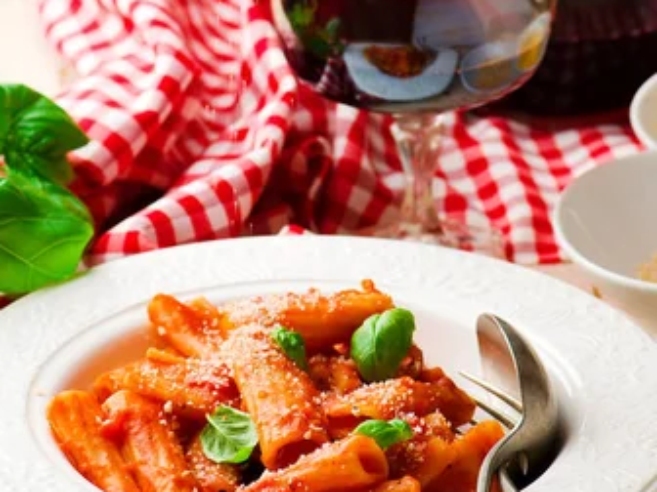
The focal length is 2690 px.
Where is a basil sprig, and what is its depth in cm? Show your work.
Location: (382, 342)
Edges: (362, 375), (405, 307)
Size in the image = sqrt((405 - 362)^2 + (375 - 307)^2) = 80 px
Physical size: about 3.0 cm
Distance from the camera = focal length * physical size / size in the image = 2690 * 3.0 / 80 = 100.9 cm
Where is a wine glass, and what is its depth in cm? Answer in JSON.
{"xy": [417, 0], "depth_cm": 113.7}
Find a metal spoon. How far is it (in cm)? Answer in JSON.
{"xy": [501, 455], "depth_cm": 94.6}
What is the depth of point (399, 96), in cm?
115.1
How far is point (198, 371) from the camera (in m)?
1.014
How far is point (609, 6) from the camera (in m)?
1.285
